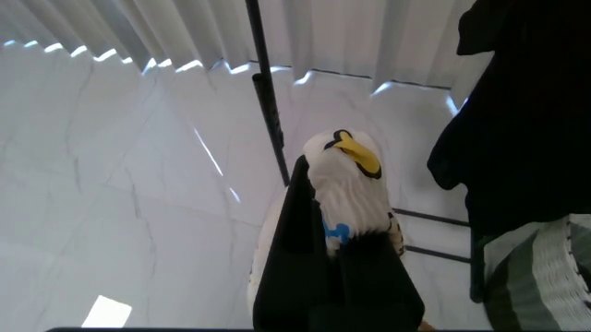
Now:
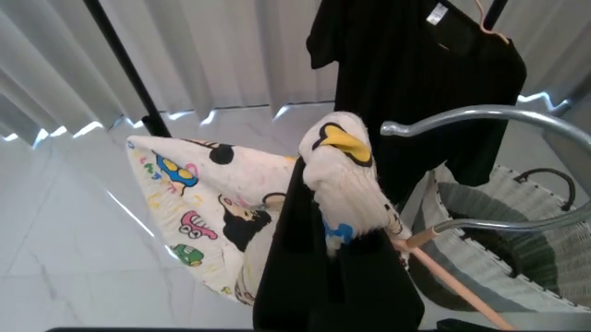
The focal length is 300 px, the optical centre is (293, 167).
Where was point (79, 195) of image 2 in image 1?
[172, 128]
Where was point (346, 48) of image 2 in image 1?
[520, 39]
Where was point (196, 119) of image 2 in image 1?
[291, 77]
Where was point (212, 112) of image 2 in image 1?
[309, 72]
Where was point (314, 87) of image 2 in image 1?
[428, 68]
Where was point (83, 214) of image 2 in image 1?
[172, 147]
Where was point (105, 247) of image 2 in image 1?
[185, 183]
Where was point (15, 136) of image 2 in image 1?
[130, 60]
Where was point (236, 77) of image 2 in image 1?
[345, 40]
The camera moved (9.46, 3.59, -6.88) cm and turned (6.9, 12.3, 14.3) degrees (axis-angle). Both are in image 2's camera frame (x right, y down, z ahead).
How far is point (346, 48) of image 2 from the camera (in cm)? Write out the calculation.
In image 1: (520, 39)
Lens distortion: small
With the camera's turn undone = (520, 39) rotated by (-6.9, -12.3, -14.3) degrees = (398, 55)
Shift in x = 398 - 346 = 52 px
Pixels from centre = 398 - 293 = 105 px
Depth = (focal length * move right - pixels from centre * move ahead) / shift = (300 * 9.46 - 105 * (-6.88)) / 52 = (2838 - (-722.4)) / 52 = 3560.4 / 52 = 68.5 cm
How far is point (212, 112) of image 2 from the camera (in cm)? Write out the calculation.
In image 1: (309, 72)
Lens distortion: small
With the camera's turn undone = (309, 72) rotated by (-6.9, -12.3, -14.3) degrees = (226, 116)
Shift in x = 226 - 212 = 14 px
Pixels from centre = 226 - 293 = -67 px
Depth = (focal length * move right - pixels from centre * move ahead) / shift = (300 * 9.46 - (-67) * (-6.88)) / 14 = (2838 - 460.96) / 14 = 2377.04 / 14 = 169.8 cm
